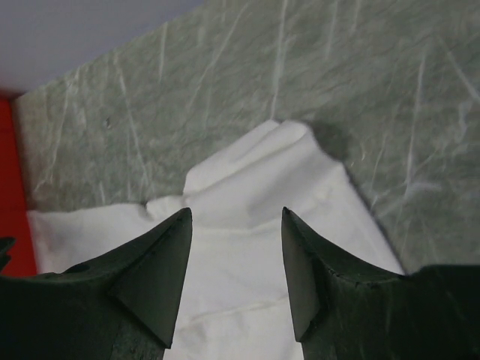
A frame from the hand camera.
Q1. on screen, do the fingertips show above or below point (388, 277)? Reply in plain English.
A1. In the image, the fingertips are above point (388, 277).

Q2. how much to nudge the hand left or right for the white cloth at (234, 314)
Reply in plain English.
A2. 0.7 centimeters left, roughly.

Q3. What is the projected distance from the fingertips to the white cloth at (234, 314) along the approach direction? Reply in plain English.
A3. Approximately 0.8 centimeters.

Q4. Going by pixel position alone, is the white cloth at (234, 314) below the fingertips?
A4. Yes.

